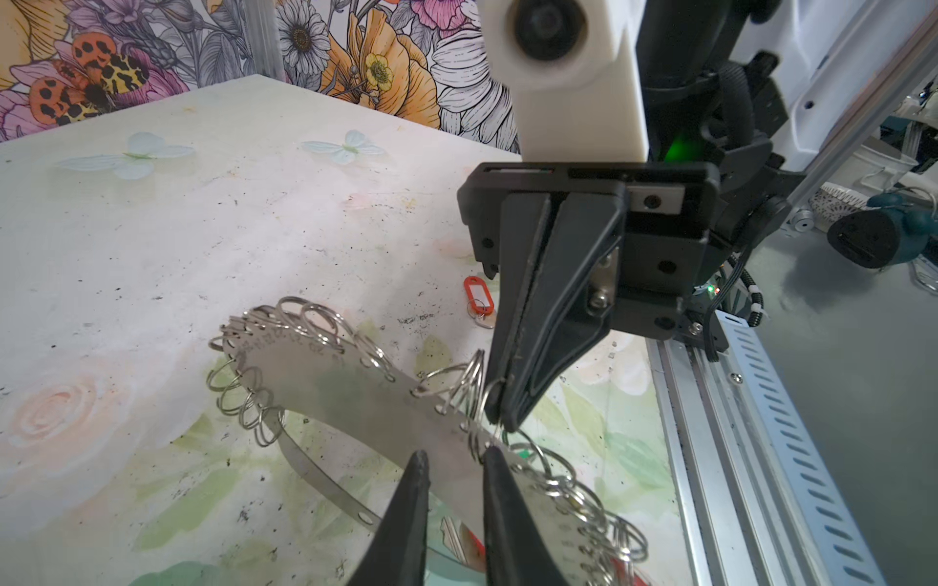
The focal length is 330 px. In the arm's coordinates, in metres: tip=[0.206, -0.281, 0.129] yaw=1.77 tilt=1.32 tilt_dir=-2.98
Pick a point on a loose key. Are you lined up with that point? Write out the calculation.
Loose key: pixel (479, 301)
Spot straight below the gripper: (421, 568)
Error right in the image ≈ 0.040 m
Error up in the image ≈ 0.185 m
Image right, in the arm's axes = (cos(yaw), sin(yaw)) = (cos(1.77), sin(1.77)) = (-0.198, 0.980)
Image up, in the arm's axes = (-sin(yaw), cos(yaw)) = (-0.980, -0.198)
Move = error right * image right + error up * image up = 0.040 * (-0.198, 0.980) + 0.185 * (-0.980, -0.198) = (-0.189, 0.003) m
Target = tip + move = (0.206, -0.281) + (-0.189, 0.003) = (0.017, -0.278) m
Distance to move = sqrt((-0.189)^2 + 0.003^2) = 0.189 m
Lined up (within 0.02 m)? 0.189 >= 0.02, so no
